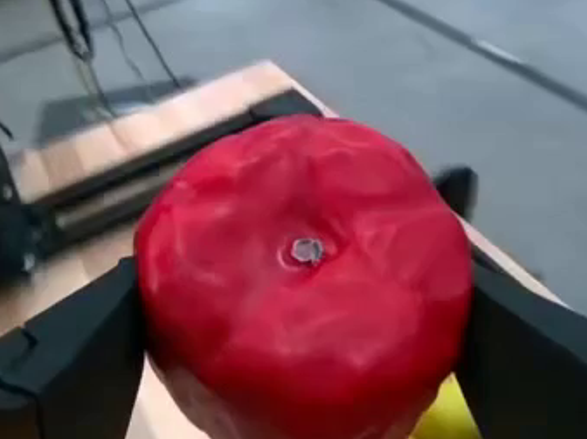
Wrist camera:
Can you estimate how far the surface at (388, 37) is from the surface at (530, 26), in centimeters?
58.0

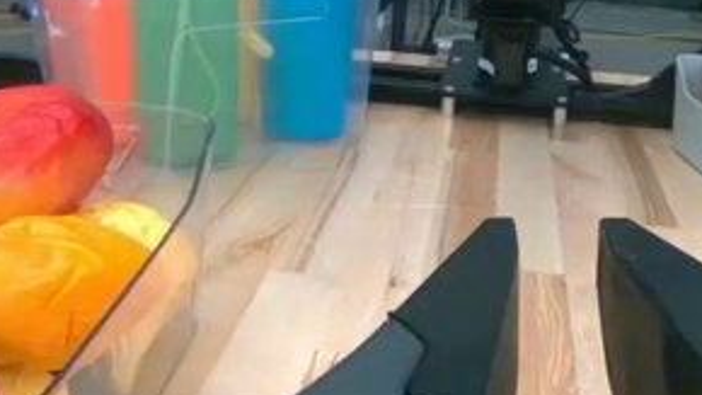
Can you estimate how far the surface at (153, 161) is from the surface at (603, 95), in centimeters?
42.8

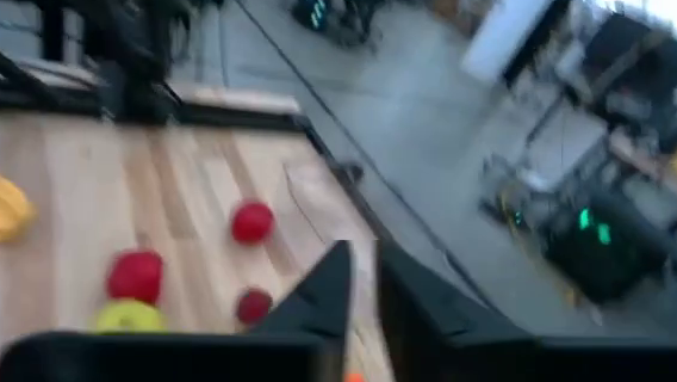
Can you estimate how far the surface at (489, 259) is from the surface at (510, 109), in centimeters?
293.3

